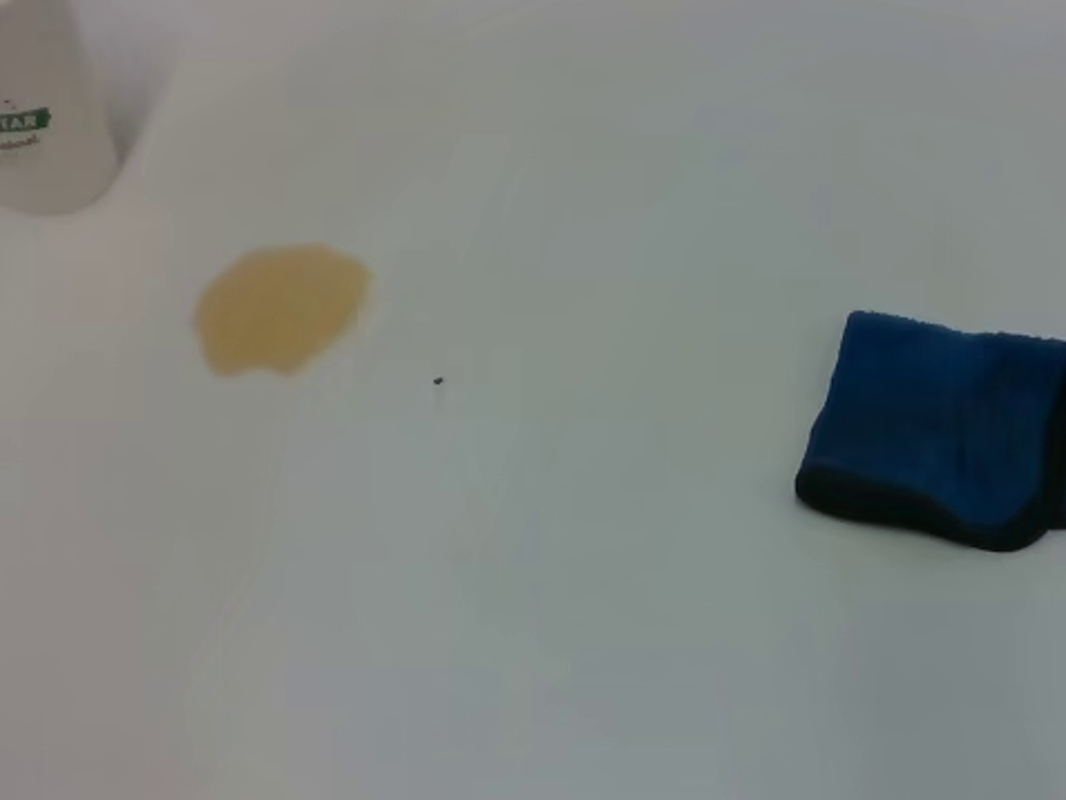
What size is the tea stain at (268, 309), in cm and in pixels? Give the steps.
Physical size ≈ 7.2 cm
Edge pixels: (197, 309), (358, 309)
Size in pixels = 358 - 197 = 161 px
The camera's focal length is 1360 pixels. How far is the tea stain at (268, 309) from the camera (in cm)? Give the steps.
Depth = focal length * physical size / size in pixels = 1360 * 7.2 / 161 = 60.8 cm
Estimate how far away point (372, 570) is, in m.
0.548
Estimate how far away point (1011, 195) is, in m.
0.660
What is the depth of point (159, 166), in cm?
66.9
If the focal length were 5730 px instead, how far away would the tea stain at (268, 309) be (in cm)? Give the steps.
Depth = focal length * physical size / size in pixels = 5730 * 7.2 / 161 = 256.2 cm
